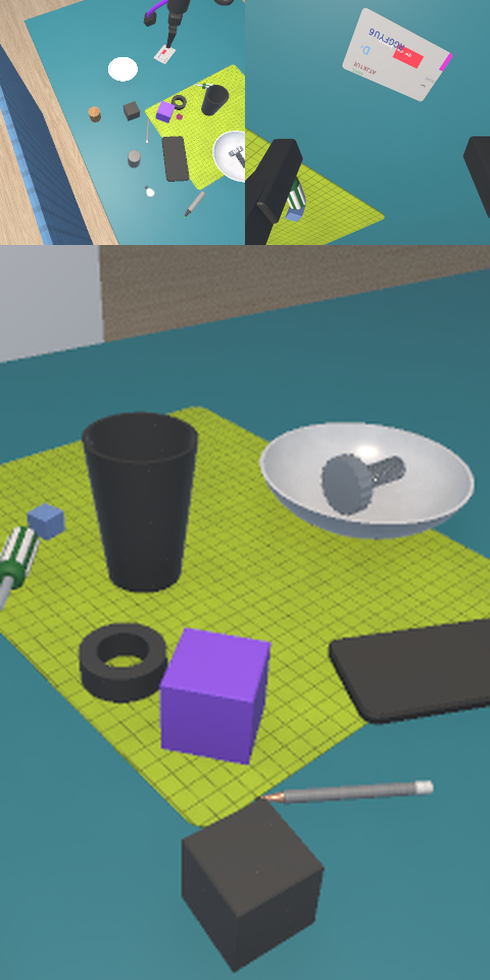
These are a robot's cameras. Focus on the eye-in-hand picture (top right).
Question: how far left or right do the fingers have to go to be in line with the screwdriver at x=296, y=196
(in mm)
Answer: Left 118 millimetres.

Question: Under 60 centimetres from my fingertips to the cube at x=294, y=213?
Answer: Yes.

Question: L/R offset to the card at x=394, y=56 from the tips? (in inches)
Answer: Right 0.4 inches.

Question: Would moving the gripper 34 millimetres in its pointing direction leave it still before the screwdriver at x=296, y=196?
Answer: Yes.

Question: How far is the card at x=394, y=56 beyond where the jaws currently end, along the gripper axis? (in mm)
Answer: 107 millimetres.

